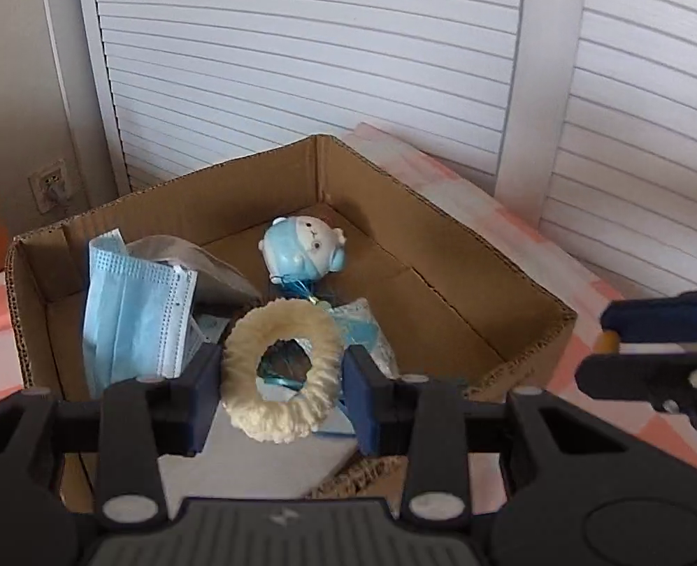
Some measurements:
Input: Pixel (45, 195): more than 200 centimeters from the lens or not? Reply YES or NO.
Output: NO
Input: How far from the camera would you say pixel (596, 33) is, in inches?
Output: 13.5 inches
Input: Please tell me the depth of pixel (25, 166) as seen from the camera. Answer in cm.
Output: 81.9 centimeters
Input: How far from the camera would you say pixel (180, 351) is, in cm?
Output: 26.2 centimeters
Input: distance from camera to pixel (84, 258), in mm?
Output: 330 millimeters
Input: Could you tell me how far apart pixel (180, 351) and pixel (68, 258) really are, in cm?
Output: 13.0 centimeters
